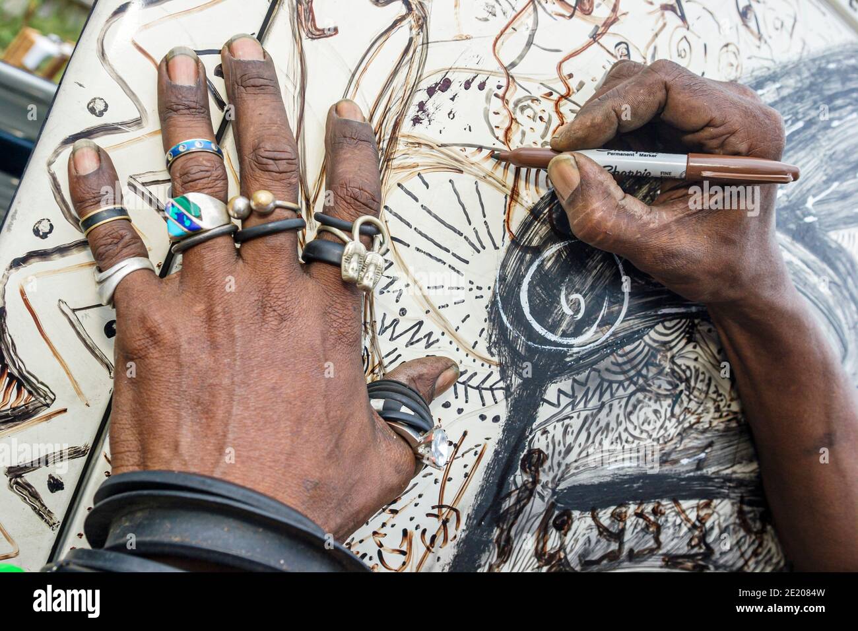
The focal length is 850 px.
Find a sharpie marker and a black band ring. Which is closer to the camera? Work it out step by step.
Sharpie marker: pixel (666, 165), depth ≈ 37.8 cm
Black band ring: pixel (269, 229), depth ≈ 32.6 cm
Compare the depths: 32.6 < 37.8
Answer: black band ring
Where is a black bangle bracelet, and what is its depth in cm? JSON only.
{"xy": [199, 528], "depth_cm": 28.9}
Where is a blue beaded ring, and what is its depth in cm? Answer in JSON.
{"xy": [192, 148], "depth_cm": 33.1}
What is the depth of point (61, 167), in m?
0.352
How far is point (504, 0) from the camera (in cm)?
41.6
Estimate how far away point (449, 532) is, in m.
0.390
